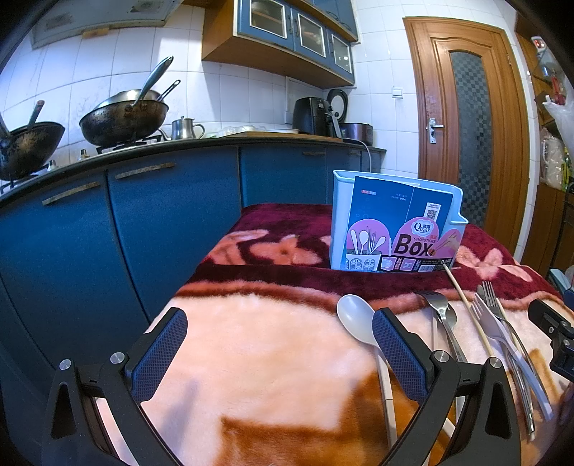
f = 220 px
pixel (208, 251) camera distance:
620 mm
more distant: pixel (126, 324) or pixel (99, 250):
pixel (126, 324)
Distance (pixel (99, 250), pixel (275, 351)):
481 mm
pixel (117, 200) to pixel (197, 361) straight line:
440 mm
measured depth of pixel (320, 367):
140 mm
